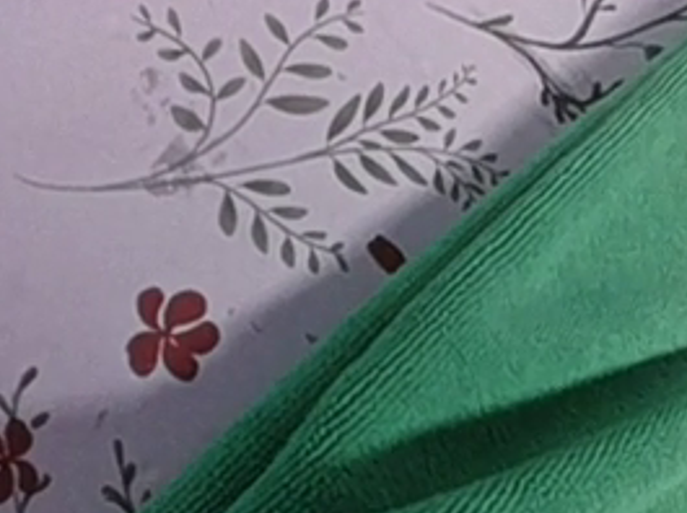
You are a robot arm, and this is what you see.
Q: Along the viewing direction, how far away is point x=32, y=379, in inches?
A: 5.3 inches, roughly.
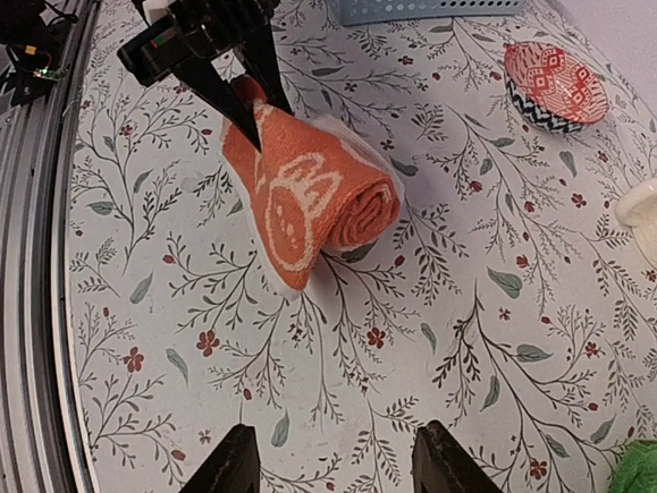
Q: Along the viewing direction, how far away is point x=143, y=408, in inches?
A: 9.8 inches, roughly.
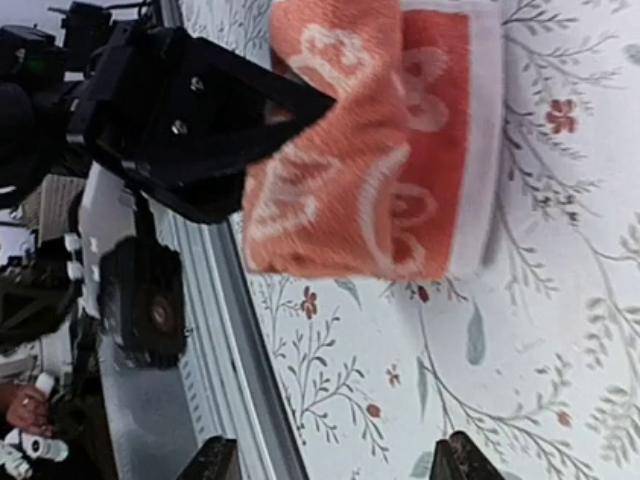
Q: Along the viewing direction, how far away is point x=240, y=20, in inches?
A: 16.4 inches, roughly.
